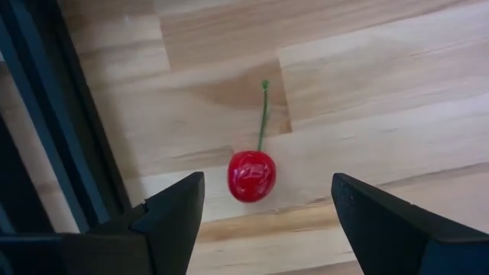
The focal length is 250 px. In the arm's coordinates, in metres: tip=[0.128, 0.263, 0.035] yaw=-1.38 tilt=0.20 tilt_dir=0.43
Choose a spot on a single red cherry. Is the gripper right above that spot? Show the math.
Single red cherry: pixel (252, 176)
Spot straight below the gripper: (268, 175)
Error right in the picture ≈ -0.008 m
Error up in the picture ≈ 0.001 m
Picture right, in the arm's axes = (cos(yaw), sin(yaw)) = (cos(-1.38), sin(-1.38)) = (0.190, -0.982)
Picture up, in the arm's axes = (-sin(yaw), cos(yaw)) = (0.982, 0.190)
Move = error right × picture right + error up × picture up = -0.008 × (0.190, -0.982) + 0.001 × (0.982, 0.190) = (-0.001, 0.008) m
Target = tip + move = (0.128, 0.263) + (-0.001, 0.008) = (0.127, 0.271) m
Distance to move = √((-0.001)² + 0.008²) = 0.008 m
Lined up (within 0.02 m)? 0.008 < 0.02, so yes
